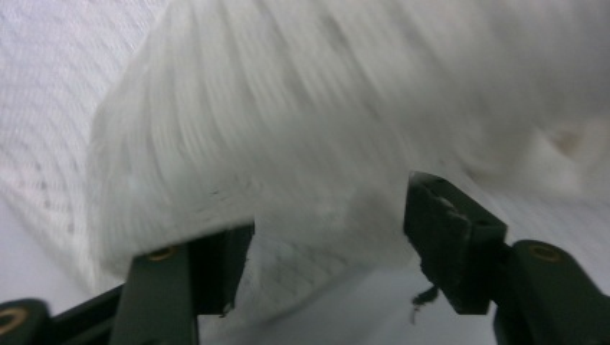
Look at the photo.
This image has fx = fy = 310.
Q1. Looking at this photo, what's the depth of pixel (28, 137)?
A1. Roughly 12.6 centimetres.

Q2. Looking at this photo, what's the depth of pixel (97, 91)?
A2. Roughly 12.7 centimetres.

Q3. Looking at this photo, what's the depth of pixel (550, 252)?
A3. Roughly 6.1 centimetres.

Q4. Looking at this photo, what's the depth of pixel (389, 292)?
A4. Roughly 10.4 centimetres.

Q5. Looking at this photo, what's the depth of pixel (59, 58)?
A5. Roughly 14.5 centimetres.

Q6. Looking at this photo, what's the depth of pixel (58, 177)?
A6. Roughly 10.0 centimetres.

